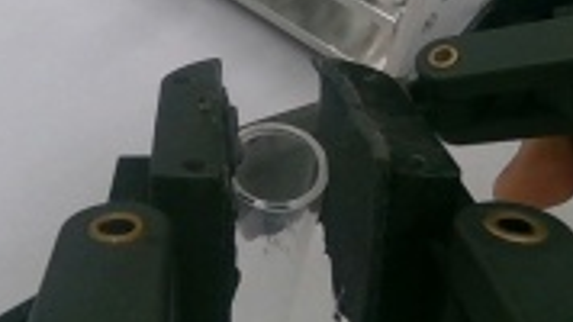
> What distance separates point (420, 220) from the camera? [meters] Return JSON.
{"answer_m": 0.083}
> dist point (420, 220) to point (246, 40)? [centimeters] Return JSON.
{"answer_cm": 24.5}
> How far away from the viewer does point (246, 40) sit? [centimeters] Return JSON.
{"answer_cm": 31.8}
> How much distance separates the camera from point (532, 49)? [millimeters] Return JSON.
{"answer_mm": 102}
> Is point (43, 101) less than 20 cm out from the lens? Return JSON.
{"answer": false}
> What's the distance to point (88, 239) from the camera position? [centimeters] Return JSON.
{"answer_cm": 7.1}
